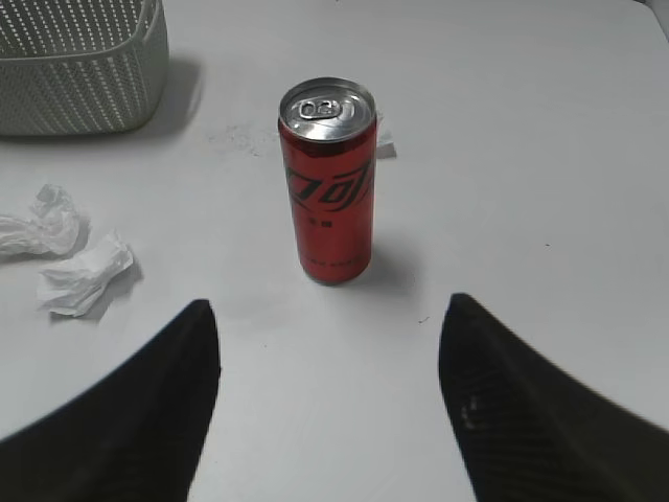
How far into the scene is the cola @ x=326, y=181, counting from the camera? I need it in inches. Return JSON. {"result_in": 11.4}
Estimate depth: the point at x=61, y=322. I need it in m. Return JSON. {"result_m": 0.369}
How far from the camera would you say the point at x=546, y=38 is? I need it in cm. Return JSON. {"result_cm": 56.8}
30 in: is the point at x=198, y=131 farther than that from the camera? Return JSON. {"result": false}
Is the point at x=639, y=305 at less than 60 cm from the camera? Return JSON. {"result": true}
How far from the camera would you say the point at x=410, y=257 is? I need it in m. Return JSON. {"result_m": 0.394}
